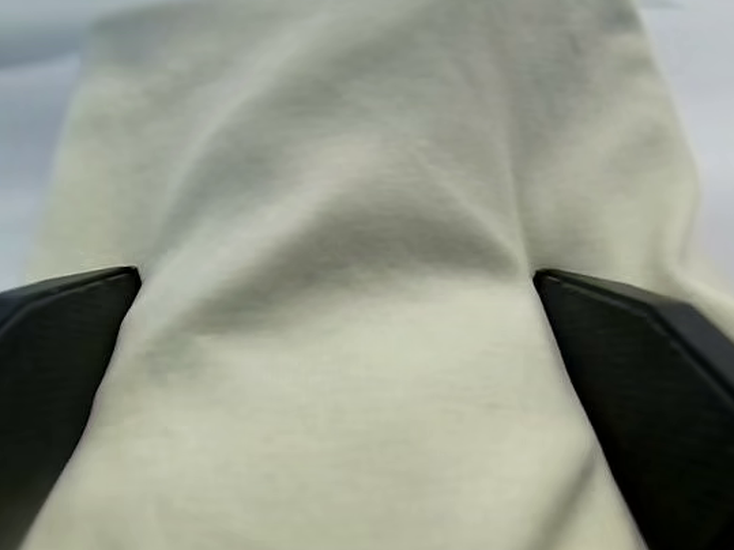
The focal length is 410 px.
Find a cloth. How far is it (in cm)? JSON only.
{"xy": [337, 158], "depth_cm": 8.5}
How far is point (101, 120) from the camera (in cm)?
11.3
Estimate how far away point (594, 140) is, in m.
0.101
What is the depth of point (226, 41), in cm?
10.6
